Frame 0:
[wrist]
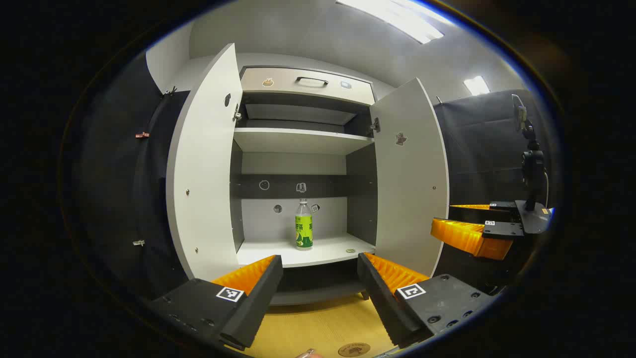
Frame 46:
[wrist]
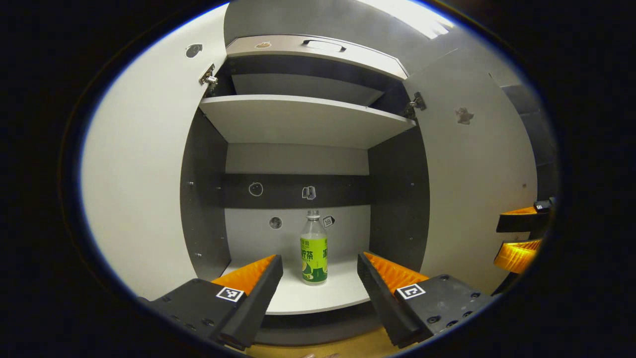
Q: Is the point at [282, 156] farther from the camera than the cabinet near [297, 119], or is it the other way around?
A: The point at [282, 156]
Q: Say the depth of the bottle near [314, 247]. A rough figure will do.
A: About 0.33 metres
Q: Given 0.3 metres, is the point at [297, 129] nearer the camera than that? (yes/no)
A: No
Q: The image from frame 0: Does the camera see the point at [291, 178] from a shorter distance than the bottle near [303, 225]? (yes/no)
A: No
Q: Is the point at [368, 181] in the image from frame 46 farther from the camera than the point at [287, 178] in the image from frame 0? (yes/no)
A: No
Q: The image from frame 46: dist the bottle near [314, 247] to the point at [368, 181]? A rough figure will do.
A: About 0.35 metres
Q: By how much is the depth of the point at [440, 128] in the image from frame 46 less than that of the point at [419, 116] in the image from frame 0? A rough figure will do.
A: 0.07 metres
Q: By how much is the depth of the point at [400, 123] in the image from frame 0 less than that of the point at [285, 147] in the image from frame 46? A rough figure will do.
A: 0.11 metres
